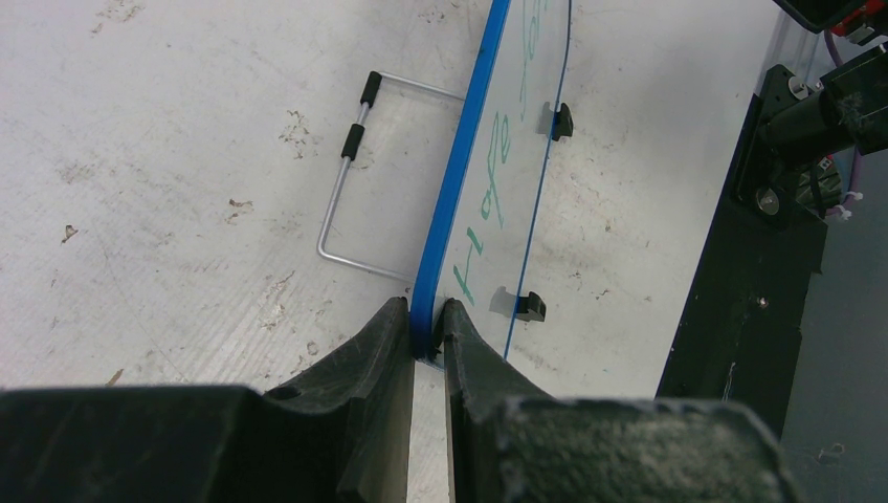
<question>How far back from the lens is the board seen at [472, 262]?
Options: 6.1 centimeters | 3.7 centimeters | 16.5 centimeters | 10.1 centimeters</question>
<answer>16.5 centimeters</answer>
<question>how much to nudge the hand left or right for the board seen at [472, 262]
[cm]</question>
<answer>Right: 1.6 centimeters</answer>
